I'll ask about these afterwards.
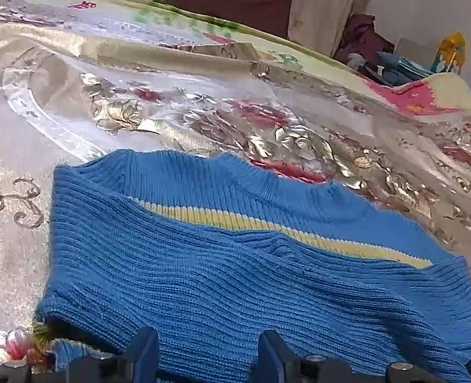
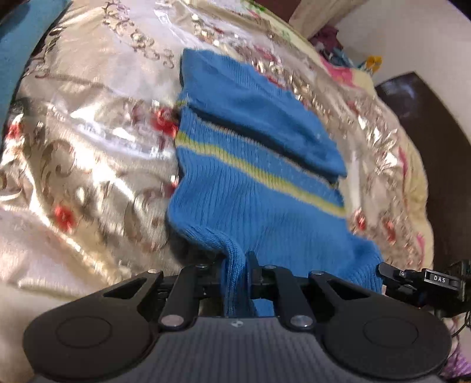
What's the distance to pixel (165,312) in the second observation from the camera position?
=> 6cm
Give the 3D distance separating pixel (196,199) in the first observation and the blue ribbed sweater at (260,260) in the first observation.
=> 7cm
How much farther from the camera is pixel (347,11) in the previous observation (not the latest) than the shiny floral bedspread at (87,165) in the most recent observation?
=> 180cm
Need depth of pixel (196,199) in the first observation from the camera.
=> 27cm
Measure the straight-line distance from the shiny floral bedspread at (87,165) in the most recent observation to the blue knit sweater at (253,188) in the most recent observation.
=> 16cm
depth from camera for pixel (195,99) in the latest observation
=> 23cm
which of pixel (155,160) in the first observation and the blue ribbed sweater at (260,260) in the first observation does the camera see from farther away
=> pixel (155,160) in the first observation
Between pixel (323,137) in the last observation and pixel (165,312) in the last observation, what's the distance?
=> 47cm
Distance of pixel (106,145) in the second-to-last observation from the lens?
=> 31cm
